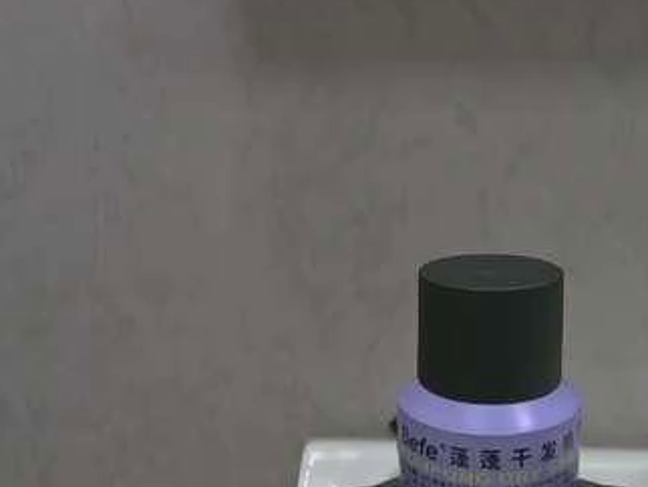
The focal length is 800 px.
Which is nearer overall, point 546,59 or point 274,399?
point 546,59

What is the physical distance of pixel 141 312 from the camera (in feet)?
1.825

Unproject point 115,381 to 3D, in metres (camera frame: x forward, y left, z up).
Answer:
(0.565, 0.142, -0.096)

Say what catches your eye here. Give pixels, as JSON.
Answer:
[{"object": "small purple bottle", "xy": [490, 469]}]

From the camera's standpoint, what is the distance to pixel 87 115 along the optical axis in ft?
1.799

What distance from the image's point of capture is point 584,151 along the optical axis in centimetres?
49.1

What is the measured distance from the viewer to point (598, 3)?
0.480m

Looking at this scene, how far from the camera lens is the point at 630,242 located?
491 mm

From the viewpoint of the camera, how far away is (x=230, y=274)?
542mm

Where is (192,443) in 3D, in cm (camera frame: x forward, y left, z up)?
(56.0, 9.1, -14.0)

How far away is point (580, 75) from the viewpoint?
48.7 cm

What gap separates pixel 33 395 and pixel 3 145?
0.557 ft

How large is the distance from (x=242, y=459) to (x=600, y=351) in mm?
258

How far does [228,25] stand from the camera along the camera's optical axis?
52.5 centimetres

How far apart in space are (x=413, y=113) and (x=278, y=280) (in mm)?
140

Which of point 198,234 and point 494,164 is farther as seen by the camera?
point 198,234

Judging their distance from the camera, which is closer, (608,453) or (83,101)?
(608,453)

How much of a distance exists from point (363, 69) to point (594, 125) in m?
0.150
